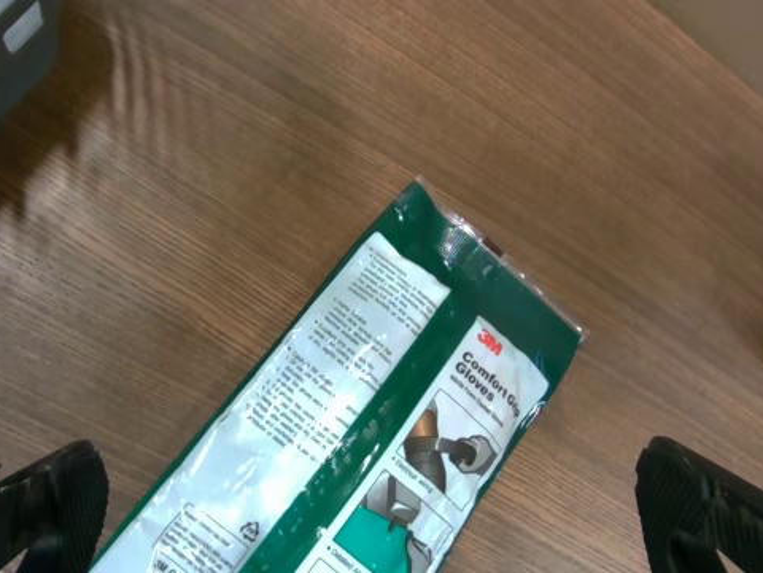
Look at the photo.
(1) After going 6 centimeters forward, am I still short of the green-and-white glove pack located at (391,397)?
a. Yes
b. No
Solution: a
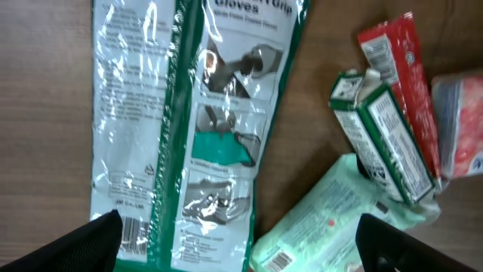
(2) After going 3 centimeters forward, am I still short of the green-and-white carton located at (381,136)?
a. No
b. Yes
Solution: b
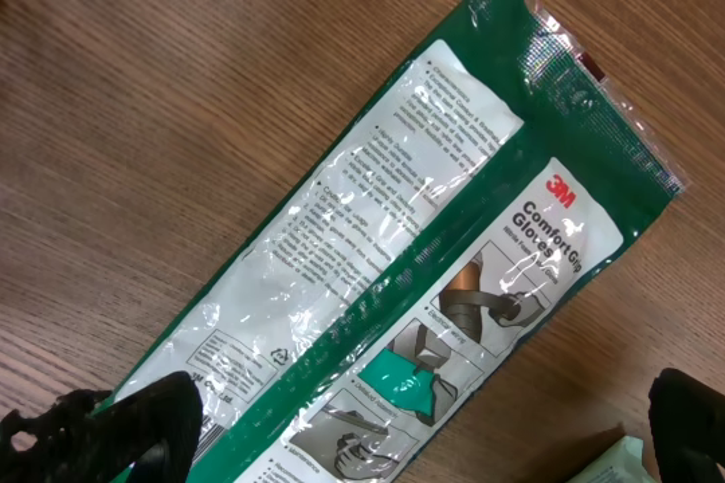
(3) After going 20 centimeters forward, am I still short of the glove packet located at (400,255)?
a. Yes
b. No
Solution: b
